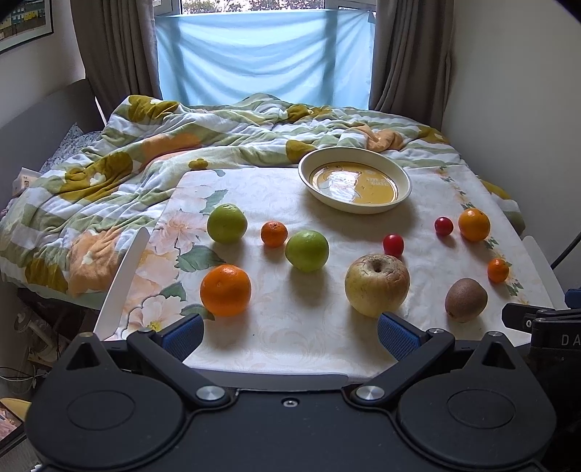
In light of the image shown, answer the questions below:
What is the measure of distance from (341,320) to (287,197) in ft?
0.760

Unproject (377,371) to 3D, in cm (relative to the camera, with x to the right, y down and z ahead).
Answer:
(8.7, 11.9, 24.6)

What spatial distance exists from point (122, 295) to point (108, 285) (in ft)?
1.353

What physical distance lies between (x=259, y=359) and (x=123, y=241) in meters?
0.569

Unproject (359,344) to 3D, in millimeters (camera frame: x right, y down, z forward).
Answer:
(72, 95, 270)

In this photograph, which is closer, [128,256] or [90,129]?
[128,256]

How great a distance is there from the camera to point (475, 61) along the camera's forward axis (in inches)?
31.77

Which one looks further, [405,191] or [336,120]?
[336,120]

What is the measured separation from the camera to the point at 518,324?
13.7 centimetres

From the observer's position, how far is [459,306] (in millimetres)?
264

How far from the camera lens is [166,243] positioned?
1.206ft

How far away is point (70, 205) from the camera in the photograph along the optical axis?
0.683 m

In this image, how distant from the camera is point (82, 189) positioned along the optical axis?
733mm

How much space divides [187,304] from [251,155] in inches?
26.26

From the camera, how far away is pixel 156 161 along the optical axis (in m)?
0.843

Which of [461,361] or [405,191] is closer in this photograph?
[461,361]

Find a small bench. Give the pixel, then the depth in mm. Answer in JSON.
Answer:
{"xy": [290, 337], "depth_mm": 276}

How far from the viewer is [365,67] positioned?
4.311 feet
